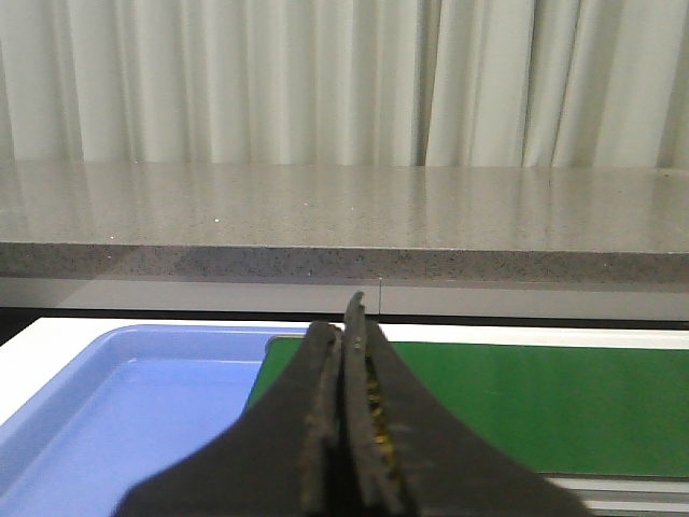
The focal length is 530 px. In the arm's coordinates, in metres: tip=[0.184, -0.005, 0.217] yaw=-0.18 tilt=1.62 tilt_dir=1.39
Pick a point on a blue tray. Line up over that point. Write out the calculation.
Blue tray: at (129, 397)
Where the gripper would land: below the image
Offset right in the image ≈ -0.179 m
Offset up in the image ≈ 0.299 m
Image right, in the arm's axes = (cos(yaw), sin(yaw)) = (cos(-0.18), sin(-0.18)) = (0.984, -0.179)
Image up, in the arm's axes = (-sin(yaw), cos(yaw)) = (0.179, 0.984)
Move = offset right × image right + offset up × image up = -0.179 × (0.984, -0.179) + 0.299 × (0.179, 0.984) = (-0.123, 0.326) m
Target = tip + move = (0.184, -0.005) + (-0.123, 0.326) = (0.061, 0.321) m
Length of the move = √((-0.123)² + 0.326²) = 0.348 m
Lined up before moving (within 0.02 m)? 0.348 ≥ 0.02, so no
